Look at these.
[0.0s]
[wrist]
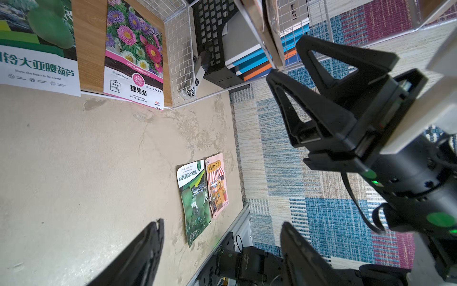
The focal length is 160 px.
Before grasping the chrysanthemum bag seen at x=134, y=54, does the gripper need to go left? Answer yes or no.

Yes.

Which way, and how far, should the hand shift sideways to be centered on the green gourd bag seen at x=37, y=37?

21.3cm to the left.

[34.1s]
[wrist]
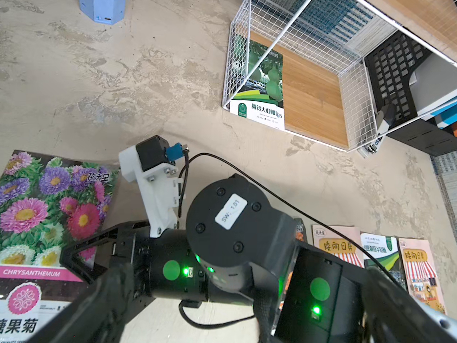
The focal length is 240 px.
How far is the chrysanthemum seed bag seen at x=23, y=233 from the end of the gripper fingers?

26.8cm.

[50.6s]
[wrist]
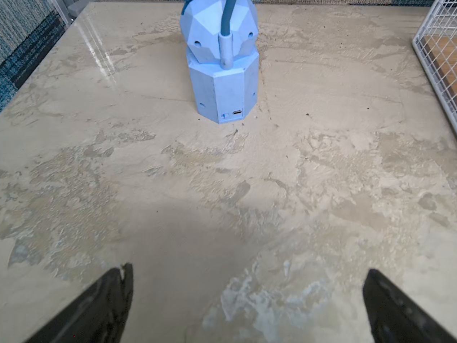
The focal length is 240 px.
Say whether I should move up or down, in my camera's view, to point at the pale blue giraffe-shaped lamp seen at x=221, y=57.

Up.

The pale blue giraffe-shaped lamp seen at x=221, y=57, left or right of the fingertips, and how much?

1.9cm to the left.

